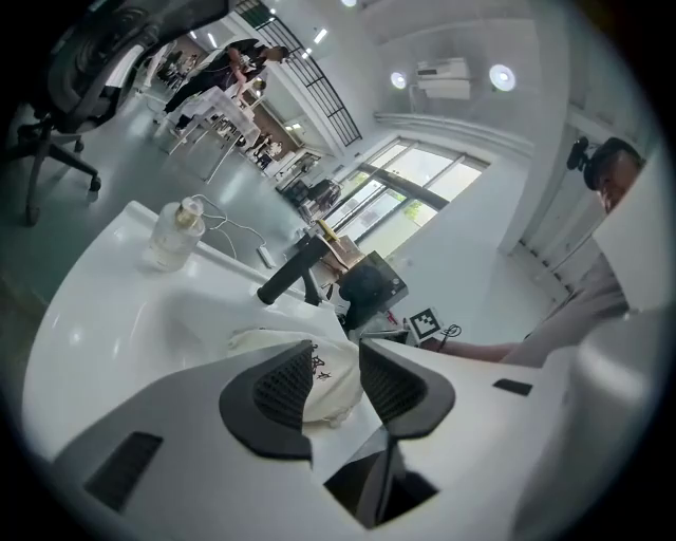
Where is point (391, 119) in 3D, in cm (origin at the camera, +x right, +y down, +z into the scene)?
(192.6, -494.7, 416.1)

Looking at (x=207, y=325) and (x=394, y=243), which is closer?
(x=207, y=325)

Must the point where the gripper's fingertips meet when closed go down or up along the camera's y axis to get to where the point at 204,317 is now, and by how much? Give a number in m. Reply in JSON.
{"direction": "down", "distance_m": 0.022}

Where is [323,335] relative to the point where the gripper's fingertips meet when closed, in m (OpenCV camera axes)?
(-0.038, 0.136, 0.292)

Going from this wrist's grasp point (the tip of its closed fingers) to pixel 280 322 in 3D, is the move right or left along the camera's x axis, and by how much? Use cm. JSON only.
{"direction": "left", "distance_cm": 12.2}

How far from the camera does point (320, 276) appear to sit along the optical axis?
231.0cm

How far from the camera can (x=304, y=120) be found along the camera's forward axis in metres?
4.352

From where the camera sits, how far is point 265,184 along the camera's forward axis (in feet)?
11.942

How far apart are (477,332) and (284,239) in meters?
2.859

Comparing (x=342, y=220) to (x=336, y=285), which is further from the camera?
(x=342, y=220)

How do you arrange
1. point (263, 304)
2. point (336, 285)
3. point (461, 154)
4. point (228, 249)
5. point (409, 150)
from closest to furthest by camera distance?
point (263, 304), point (228, 249), point (336, 285), point (461, 154), point (409, 150)

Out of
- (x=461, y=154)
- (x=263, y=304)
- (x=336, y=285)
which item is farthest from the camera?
(x=461, y=154)

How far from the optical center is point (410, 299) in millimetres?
2196

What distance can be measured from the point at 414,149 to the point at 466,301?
4.628m

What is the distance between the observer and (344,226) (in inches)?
155.35

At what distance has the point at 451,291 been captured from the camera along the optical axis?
1.923 meters

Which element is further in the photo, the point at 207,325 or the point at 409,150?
the point at 409,150

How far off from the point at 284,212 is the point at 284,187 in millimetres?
1940

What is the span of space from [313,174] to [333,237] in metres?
4.173

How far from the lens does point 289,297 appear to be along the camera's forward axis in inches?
15.87

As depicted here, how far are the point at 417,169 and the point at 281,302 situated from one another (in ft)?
15.406

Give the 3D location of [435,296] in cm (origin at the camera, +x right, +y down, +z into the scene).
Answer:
(142.5, 45.5, 201.5)

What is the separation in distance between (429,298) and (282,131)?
7.417m

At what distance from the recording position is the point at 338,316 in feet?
4.883

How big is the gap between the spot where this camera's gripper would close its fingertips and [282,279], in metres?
0.224

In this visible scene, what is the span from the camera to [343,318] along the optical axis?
5.133ft

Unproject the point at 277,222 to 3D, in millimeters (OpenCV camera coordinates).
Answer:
(-908, -660, 2382)
